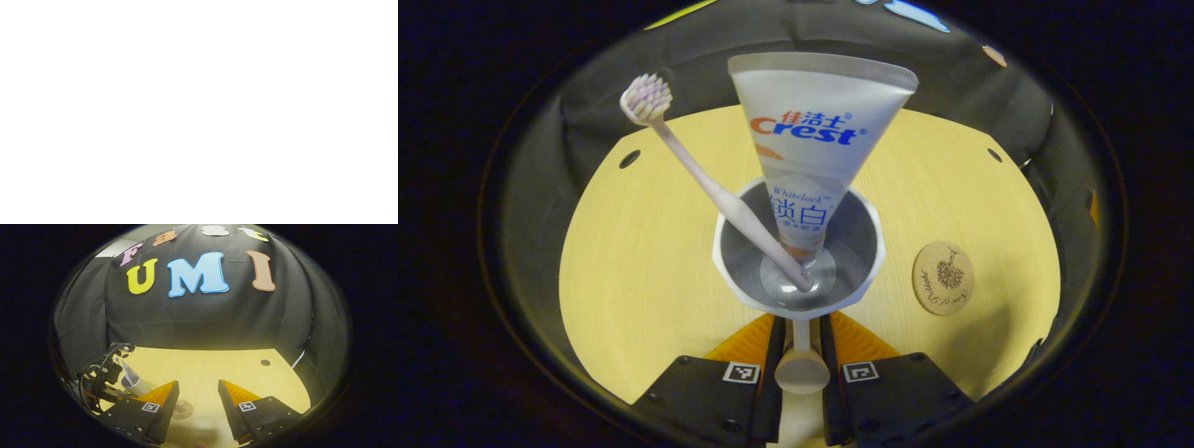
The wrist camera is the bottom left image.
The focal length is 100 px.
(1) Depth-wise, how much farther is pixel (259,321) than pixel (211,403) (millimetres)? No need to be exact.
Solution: 208 mm
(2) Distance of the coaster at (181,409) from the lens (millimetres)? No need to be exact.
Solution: 255 mm
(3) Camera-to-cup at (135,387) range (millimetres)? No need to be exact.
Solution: 230 mm
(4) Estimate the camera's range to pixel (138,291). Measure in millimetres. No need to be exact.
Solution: 599 mm
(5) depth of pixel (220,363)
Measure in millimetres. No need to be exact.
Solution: 480 mm
